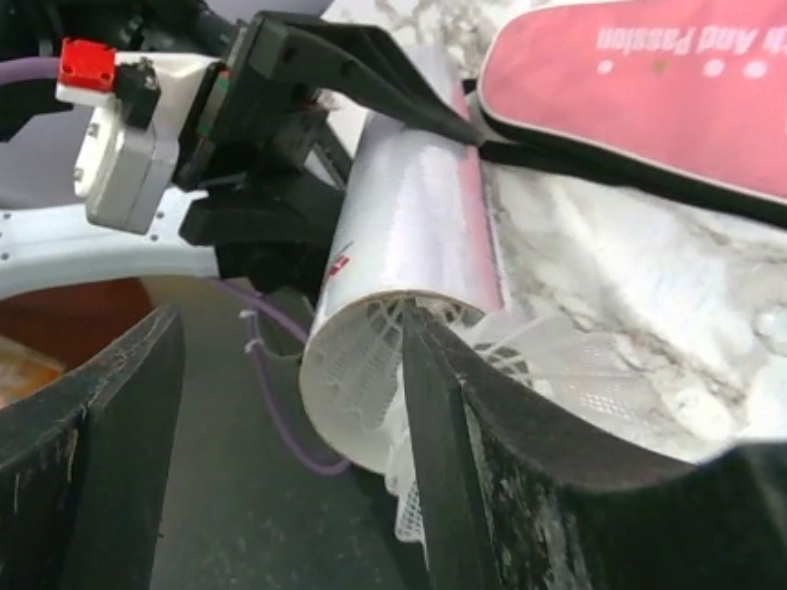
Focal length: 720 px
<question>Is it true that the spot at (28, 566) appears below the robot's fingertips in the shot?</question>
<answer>yes</answer>
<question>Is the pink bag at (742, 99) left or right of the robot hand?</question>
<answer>right</answer>
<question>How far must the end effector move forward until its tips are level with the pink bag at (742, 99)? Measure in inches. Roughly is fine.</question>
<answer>10</answer>
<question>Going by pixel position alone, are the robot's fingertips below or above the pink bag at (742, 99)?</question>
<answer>below</answer>
